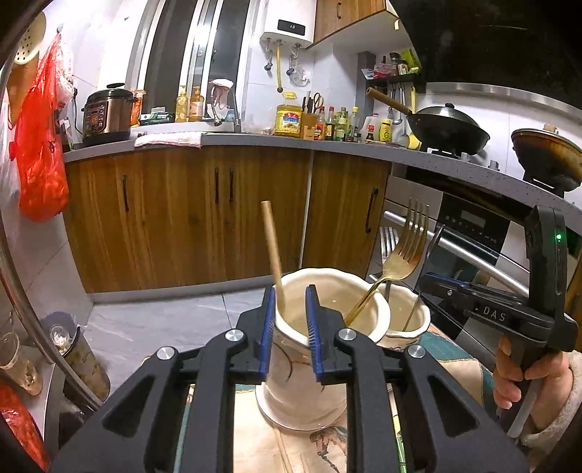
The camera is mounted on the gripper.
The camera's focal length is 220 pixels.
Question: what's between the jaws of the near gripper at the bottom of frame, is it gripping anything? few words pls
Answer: Nothing gripped, jaws open

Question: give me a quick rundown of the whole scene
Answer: It's a kitchen with curved wooden cabinets, a grey countertop, and bottles, a cooker and woks along the counter. In front are two cream holders with utensils standing in them, including a gold fork. Black gripper jaws come up from the bottom edge, and a person's hand holds another black gripper on the right.

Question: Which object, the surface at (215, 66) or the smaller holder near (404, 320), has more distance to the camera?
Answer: The surface at (215, 66) is more distant.

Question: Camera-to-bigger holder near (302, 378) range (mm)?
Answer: 123 millimeters.

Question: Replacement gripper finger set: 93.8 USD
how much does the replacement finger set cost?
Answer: The replacement finger set costs 93.8 USD.

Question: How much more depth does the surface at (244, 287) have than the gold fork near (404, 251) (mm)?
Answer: It's 1008 millimeters deeper.

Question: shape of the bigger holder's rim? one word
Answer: Round

